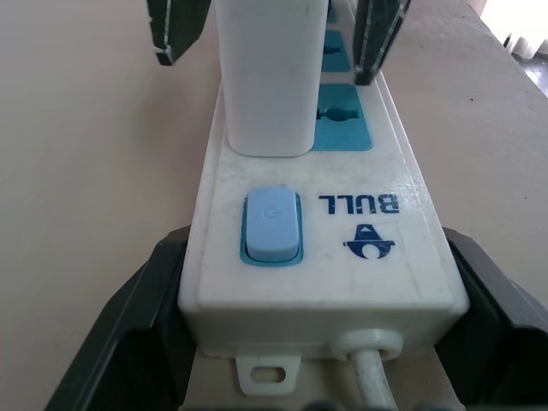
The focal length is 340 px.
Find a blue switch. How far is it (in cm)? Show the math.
Location: (272, 227)
Edges: (246, 224), (298, 224)
Apparent size = 298 - 246 = 52 px
Actual size ≈ 1.1 cm
Depth = focal length * actual size / apparent size = 340 * 1.1 / 52 = 7.2 cm
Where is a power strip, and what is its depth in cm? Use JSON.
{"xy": [342, 258], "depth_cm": 7.1}
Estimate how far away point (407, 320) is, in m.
0.067
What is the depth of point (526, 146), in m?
0.141
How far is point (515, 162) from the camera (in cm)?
13.4
